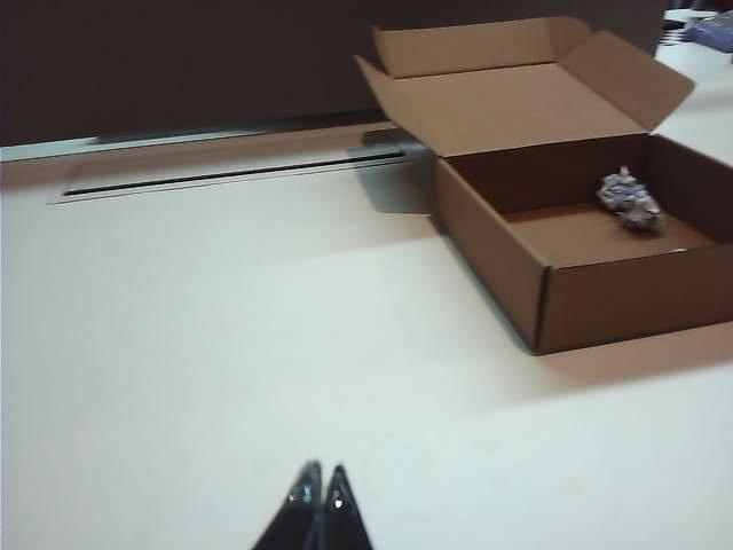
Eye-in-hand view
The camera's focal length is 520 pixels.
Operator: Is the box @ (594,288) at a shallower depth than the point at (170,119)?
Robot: yes
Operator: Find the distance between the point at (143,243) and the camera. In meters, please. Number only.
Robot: 0.46
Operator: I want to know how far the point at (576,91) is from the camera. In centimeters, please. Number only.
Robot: 55
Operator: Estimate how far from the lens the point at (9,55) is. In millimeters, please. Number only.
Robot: 592
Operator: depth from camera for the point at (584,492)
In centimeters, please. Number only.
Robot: 24
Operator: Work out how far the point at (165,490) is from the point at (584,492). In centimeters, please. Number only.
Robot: 20
